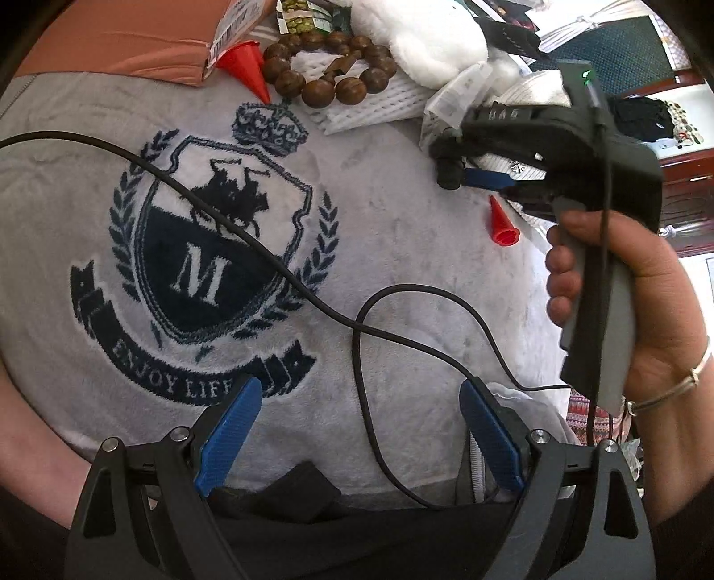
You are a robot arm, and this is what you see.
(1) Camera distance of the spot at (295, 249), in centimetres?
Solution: 14.6 cm, roughly.
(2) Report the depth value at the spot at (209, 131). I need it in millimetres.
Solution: It's 122 mm away.
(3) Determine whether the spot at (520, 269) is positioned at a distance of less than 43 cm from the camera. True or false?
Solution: True.
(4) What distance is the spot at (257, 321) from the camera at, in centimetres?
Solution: I'd estimate 13.3 cm.
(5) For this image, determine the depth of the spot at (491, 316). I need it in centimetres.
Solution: About 23.0 cm from the camera.
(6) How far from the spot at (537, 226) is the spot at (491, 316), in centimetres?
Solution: They're about 17.4 cm apart.
